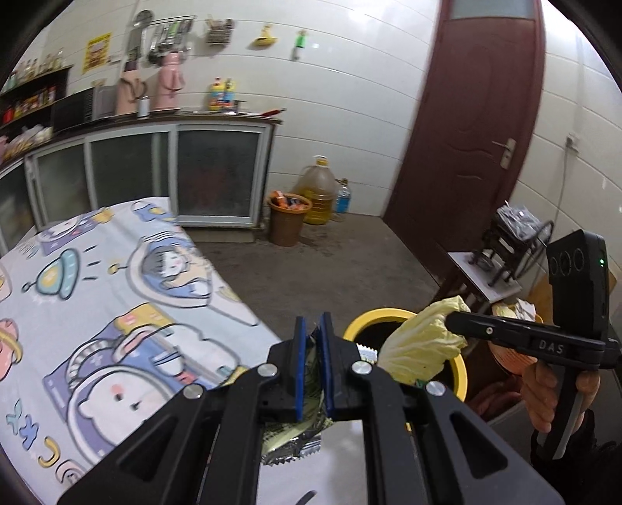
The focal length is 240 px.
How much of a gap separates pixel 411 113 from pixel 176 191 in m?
1.883

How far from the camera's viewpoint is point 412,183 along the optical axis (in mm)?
1749

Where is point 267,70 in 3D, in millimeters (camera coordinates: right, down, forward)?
(-300, -1327, 1218)

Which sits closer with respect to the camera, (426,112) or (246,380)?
(246,380)

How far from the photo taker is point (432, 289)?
1453 millimetres

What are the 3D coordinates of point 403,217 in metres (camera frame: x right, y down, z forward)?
(0.783, -0.397, 1.891)

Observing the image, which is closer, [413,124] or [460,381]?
[460,381]

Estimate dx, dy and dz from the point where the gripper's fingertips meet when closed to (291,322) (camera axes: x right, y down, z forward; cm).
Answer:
(-8.5, 22.0, 90.3)

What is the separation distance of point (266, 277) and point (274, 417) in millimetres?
1185

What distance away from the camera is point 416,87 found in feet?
4.751

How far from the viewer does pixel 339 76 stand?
1.342 metres

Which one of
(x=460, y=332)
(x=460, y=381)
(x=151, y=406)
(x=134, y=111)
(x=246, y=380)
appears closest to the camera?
(x=246, y=380)

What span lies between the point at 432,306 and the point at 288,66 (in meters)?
1.771

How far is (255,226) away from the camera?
136.4 cm

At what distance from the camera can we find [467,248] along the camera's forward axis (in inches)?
50.09

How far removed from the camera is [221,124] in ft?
3.126

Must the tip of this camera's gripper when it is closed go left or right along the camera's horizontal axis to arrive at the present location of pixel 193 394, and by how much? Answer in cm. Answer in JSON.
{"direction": "left", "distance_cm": 3.9}

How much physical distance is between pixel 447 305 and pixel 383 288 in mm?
1234

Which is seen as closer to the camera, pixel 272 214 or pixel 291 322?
pixel 291 322

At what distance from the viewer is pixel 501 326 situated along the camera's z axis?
133 mm

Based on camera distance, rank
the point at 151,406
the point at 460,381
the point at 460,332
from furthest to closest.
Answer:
the point at 460,381 → the point at 151,406 → the point at 460,332

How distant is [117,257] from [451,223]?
5.582ft

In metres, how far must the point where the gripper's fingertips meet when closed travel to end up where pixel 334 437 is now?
0.181

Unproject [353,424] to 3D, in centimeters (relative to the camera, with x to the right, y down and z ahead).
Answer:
(5.1, 18.9, 23.3)

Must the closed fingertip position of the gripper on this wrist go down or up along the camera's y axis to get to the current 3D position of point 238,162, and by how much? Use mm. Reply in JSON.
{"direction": "up", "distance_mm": 561}

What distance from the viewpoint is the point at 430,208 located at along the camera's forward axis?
157.9cm

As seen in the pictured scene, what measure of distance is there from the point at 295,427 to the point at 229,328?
25.0 centimetres
